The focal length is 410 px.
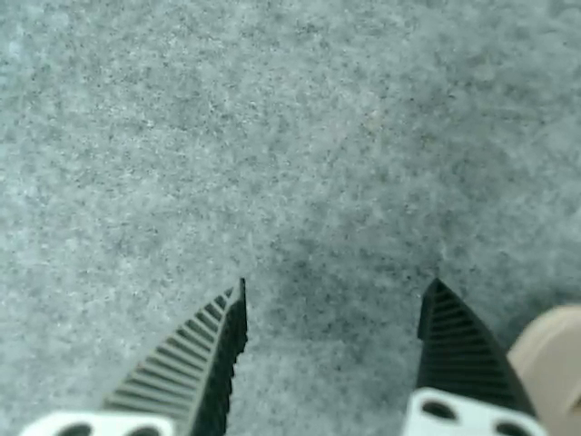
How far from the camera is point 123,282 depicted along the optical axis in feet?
0.408

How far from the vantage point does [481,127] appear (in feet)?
0.400

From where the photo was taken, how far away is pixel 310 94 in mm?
123

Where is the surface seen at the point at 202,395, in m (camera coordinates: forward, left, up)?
(0.079, 0.015, -0.035)

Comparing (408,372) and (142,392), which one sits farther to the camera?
(408,372)

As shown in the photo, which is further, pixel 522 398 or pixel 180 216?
pixel 180 216

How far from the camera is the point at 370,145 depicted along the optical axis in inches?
4.83

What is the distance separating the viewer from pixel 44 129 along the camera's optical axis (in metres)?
0.125

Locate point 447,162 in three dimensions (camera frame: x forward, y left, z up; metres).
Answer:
(0.122, -0.049, 0.015)

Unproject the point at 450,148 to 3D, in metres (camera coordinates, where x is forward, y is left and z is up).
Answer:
(0.122, -0.050, 0.019)

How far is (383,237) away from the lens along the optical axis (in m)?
0.123

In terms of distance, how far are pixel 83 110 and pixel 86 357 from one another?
0.074 m

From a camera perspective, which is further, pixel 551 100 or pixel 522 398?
pixel 551 100

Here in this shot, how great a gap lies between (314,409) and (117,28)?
5.01 inches

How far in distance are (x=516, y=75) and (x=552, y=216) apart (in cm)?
4.3

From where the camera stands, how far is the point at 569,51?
12.2cm

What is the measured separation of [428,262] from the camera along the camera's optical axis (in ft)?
0.402

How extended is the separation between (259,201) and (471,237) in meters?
0.064

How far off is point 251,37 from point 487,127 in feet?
0.244

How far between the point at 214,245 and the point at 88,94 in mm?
59

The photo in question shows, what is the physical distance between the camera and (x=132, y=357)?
12.5cm
